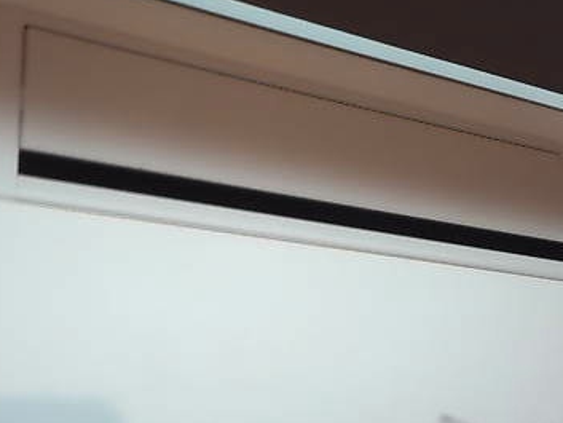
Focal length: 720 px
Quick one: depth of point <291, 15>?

446 mm.

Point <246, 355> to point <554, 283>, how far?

223 mm.

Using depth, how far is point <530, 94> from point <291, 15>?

214 mm.

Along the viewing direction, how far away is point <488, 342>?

392 mm.

